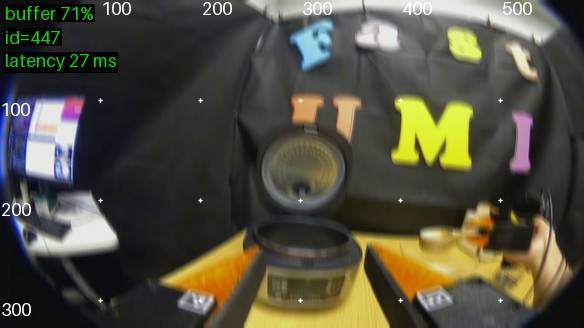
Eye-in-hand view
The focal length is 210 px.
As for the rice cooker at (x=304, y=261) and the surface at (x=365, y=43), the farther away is the surface at (x=365, y=43).
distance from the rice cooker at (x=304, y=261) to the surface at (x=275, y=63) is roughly forty inches
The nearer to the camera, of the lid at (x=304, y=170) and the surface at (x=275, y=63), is the lid at (x=304, y=170).
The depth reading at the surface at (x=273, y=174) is seventeen inches.
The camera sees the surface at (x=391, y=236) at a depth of twenty-eight inches.
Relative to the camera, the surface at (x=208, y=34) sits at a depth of twenty-eight inches.
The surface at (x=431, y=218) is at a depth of twenty-five inches.
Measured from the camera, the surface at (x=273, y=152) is sixteen inches away.
